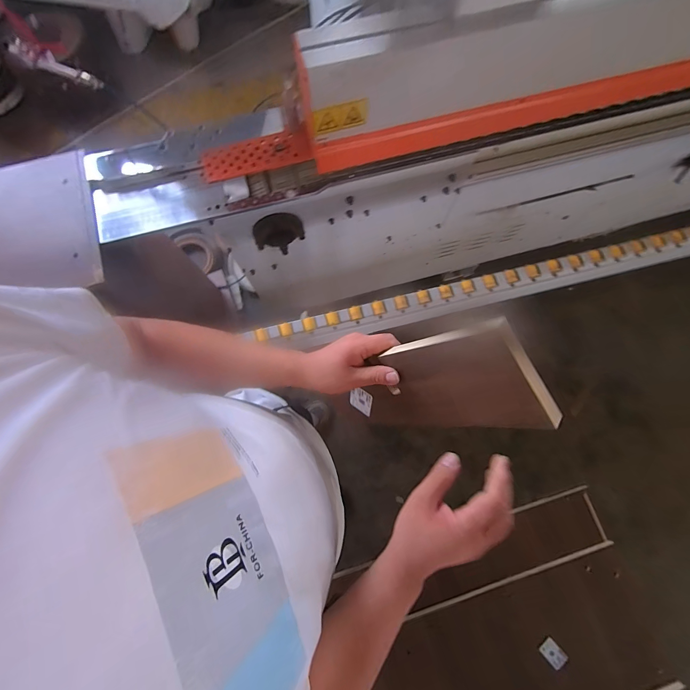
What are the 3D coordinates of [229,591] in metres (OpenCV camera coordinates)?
(-0.078, 0.166, 0.220)

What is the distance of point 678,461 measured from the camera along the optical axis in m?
1.453

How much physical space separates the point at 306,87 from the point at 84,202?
0.573m

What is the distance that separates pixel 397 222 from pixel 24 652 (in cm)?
102.9

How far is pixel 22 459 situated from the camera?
17.5 cm

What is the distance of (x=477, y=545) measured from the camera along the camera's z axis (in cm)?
35.6

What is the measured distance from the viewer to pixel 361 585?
0.363 meters

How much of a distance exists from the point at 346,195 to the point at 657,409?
1722mm

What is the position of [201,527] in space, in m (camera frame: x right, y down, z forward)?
(-0.100, 0.127, 0.228)

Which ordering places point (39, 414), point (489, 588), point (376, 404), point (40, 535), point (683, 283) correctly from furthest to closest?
point (683, 283) > point (489, 588) > point (376, 404) > point (39, 414) > point (40, 535)

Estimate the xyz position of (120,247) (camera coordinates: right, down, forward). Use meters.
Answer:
(-0.652, -0.283, 0.954)

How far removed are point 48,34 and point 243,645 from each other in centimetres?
283.6

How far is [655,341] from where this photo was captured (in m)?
1.592

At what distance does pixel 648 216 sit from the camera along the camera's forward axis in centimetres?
130.8

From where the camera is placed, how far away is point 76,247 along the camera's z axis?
2.365 feet

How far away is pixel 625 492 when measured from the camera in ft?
4.118

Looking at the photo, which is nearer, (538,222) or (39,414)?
(39,414)

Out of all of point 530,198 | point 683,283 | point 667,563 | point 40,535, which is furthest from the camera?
point 683,283

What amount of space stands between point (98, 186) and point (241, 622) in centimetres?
90.5

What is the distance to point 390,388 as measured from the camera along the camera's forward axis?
0.456 m

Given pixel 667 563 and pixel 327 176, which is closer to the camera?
pixel 327 176

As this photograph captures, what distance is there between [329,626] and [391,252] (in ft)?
3.423
